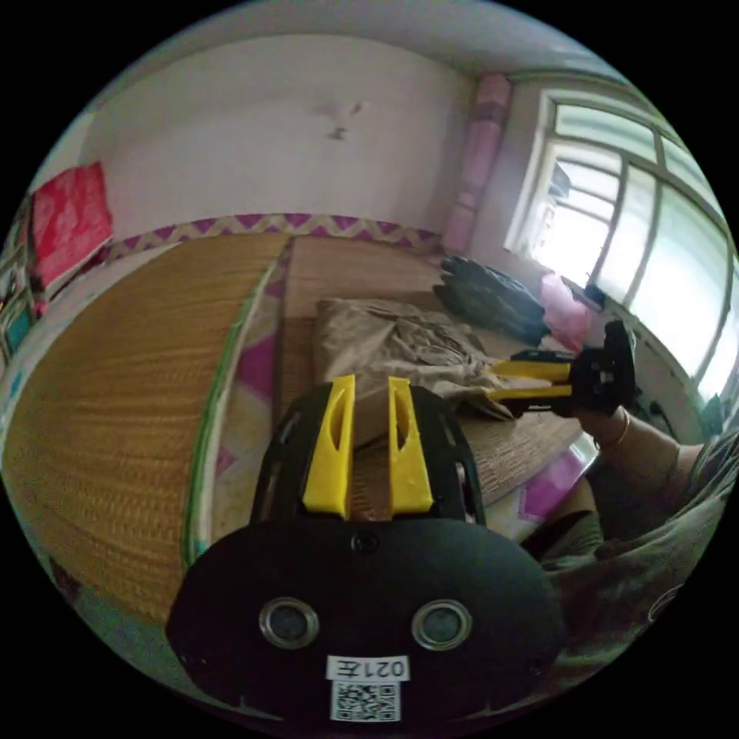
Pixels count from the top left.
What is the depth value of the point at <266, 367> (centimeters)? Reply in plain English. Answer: Relative to the camera, the point at <266, 367> sits at a depth of 39.8 cm.
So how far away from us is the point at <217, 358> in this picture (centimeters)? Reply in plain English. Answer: From where the picture was taken, the point at <217, 358> is about 36.4 cm away.
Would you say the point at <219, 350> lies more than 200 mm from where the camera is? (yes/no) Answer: yes
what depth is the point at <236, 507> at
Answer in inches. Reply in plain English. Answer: The camera is separated from the point at <236, 507> by 8.4 in.
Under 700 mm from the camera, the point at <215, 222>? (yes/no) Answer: no
